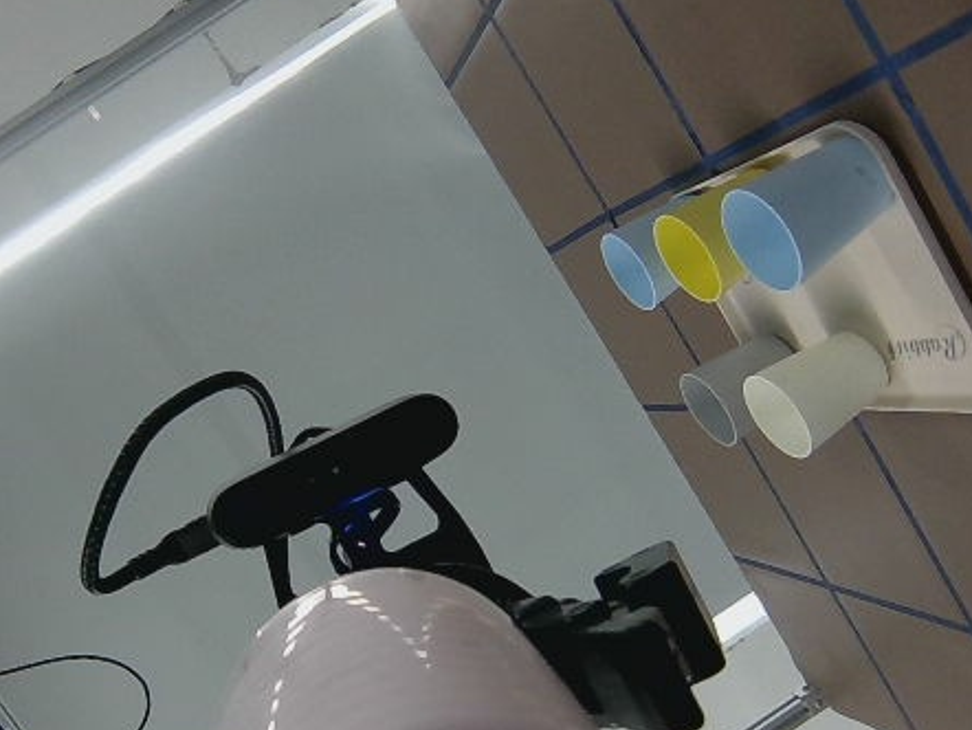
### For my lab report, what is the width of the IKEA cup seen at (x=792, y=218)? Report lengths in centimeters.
Around 6.3 cm, I'd say.

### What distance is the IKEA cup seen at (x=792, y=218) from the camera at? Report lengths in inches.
Looks like 24.8 in.

